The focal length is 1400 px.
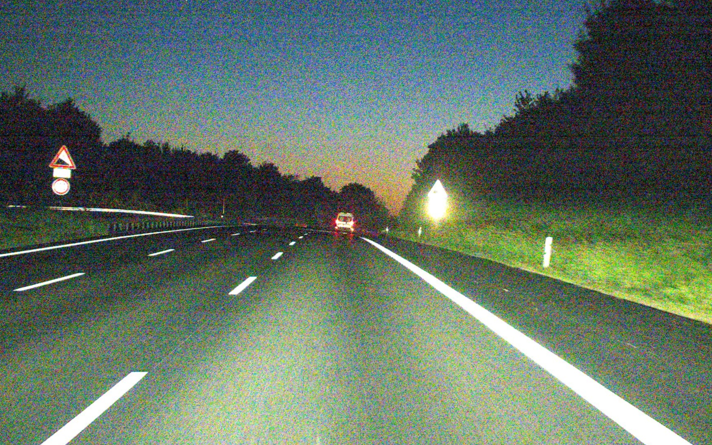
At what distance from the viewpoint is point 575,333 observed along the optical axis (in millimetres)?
17166

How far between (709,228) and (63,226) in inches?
1186

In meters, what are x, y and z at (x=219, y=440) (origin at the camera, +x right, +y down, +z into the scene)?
(-0.90, 1.43, 9.21)

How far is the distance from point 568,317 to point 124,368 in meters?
8.27

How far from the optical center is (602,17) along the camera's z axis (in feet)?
206

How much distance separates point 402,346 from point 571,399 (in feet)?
15.3

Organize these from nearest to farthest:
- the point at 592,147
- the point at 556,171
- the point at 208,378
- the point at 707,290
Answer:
1. the point at 208,378
2. the point at 707,290
3. the point at 592,147
4. the point at 556,171

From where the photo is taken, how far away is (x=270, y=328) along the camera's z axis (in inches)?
683

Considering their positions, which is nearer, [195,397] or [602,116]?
[195,397]

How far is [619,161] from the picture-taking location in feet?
159

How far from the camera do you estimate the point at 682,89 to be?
41208 mm

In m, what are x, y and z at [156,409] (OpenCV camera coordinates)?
(-1.50, 1.39, 10.50)

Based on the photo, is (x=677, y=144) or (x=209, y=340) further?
(x=677, y=144)

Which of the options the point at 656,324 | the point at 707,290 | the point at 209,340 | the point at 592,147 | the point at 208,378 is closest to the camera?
the point at 208,378

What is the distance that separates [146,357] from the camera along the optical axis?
14.1 metres

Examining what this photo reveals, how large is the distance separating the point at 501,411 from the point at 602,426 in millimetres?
908

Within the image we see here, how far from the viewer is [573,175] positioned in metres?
55.5

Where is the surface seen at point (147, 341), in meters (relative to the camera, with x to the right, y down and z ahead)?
(-2.32, 1.31, 15.57)

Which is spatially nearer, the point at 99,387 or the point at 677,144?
the point at 99,387

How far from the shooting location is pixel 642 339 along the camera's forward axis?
16.5m

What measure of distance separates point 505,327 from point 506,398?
22.2 ft

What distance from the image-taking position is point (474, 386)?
39.1ft

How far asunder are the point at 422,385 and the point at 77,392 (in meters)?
2.91
